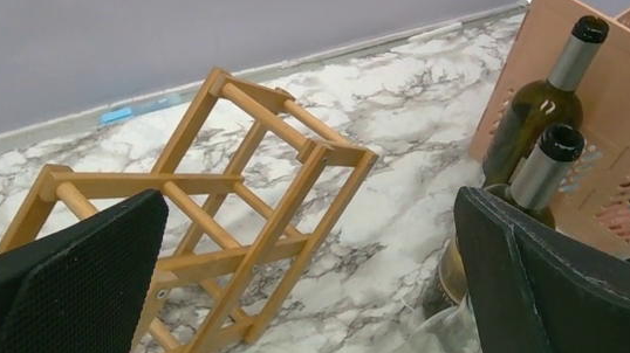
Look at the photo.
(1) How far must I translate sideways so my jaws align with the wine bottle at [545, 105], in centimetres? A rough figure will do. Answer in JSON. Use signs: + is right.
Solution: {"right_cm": 22}
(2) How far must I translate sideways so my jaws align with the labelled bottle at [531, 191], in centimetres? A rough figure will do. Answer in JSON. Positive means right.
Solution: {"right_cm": 15}
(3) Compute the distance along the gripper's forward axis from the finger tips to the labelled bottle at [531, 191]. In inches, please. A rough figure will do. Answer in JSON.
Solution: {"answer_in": 5}
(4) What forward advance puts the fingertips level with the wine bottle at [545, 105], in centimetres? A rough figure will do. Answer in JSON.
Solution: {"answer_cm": 26}
